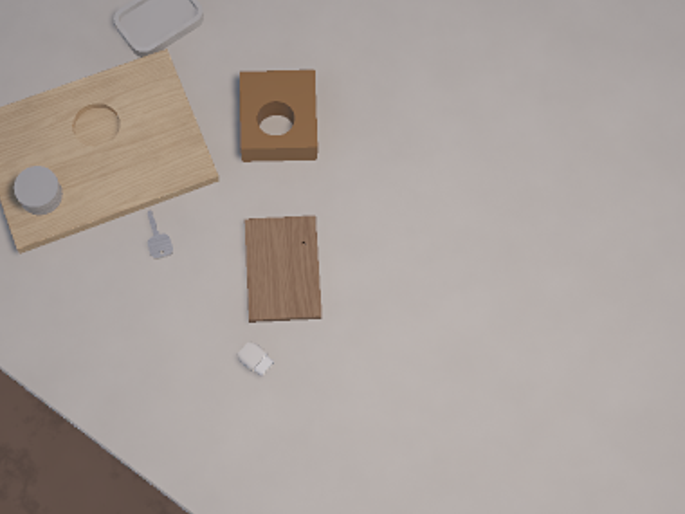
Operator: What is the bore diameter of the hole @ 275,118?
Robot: 37 mm.
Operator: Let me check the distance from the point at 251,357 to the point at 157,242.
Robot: 151 mm.
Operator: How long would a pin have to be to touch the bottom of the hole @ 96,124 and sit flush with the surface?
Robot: 10 mm.
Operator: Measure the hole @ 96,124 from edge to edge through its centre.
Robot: 48 mm.
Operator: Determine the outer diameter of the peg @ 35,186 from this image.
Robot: 43 mm.
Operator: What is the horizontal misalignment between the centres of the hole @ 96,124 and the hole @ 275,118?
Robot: 181 mm.
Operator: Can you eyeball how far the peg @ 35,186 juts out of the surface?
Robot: 23 mm.
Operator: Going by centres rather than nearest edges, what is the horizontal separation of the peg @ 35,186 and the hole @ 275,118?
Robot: 243 mm.
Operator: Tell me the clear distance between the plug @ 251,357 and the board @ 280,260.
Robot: 20 mm.
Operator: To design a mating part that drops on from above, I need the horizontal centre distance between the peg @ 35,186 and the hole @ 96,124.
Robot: 91 mm.
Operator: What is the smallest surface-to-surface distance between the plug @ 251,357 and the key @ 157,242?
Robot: 119 mm.
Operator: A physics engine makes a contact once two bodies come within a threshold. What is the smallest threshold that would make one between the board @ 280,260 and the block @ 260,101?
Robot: 63 mm.
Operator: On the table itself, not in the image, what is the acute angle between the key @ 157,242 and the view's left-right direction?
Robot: 72°.
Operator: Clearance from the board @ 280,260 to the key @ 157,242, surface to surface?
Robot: 71 mm.
